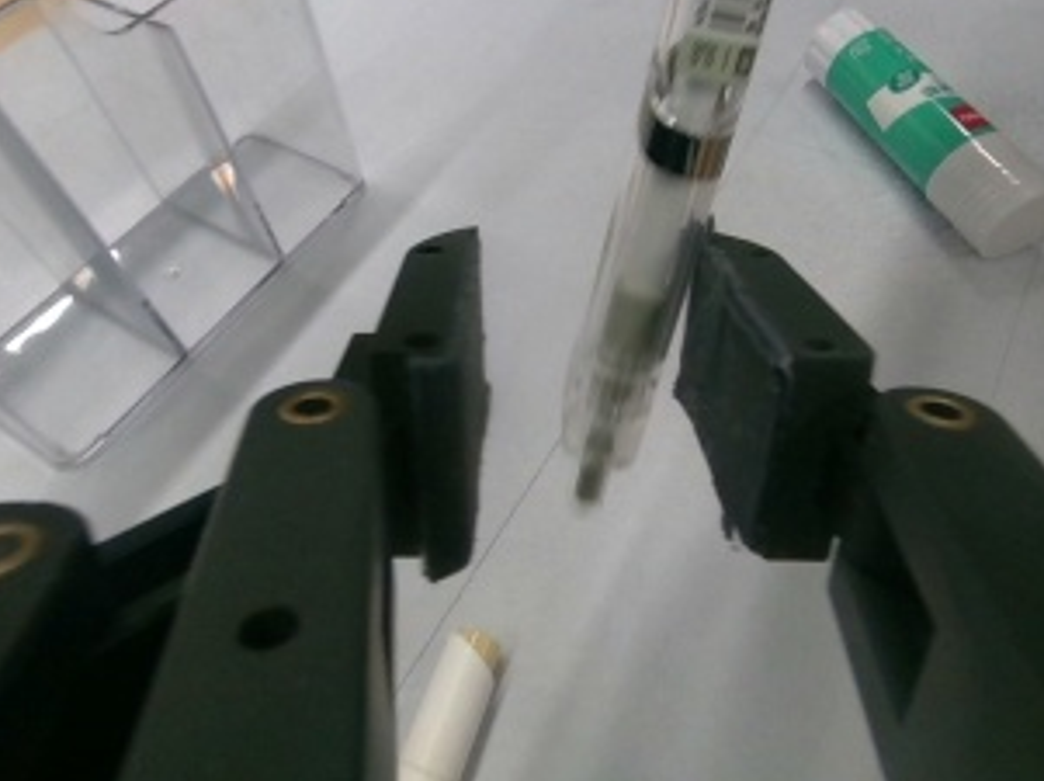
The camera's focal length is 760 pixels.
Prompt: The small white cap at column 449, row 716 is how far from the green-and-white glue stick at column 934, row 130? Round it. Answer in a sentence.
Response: That's roughly 0.20 metres.

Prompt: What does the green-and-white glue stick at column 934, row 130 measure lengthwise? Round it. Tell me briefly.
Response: Around 0.10 metres, longest side.

